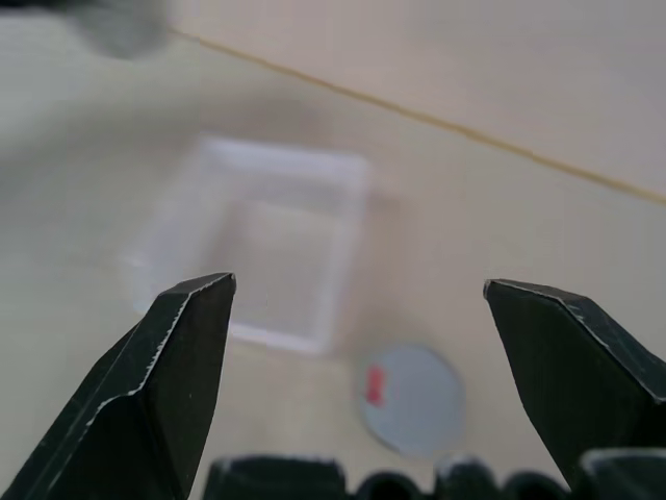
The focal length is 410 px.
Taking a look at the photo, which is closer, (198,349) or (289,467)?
(289,467)

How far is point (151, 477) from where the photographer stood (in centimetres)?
6.2

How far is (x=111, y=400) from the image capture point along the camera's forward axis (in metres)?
0.056

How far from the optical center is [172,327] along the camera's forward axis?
2.64 inches

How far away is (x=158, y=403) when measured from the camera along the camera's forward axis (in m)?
0.061

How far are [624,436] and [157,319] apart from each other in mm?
75

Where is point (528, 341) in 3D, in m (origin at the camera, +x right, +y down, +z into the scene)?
(0.041, 0.019, 0.084)

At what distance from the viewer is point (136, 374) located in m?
0.060

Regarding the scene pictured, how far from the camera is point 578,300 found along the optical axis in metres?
0.075

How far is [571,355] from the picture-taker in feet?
0.232

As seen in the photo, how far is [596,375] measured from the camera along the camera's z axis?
6.5 centimetres

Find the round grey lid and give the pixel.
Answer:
(413, 398)

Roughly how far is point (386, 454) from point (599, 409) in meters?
0.136

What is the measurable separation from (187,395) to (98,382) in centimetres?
1.5

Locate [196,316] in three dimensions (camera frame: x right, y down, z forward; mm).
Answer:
(-24, 12, 76)
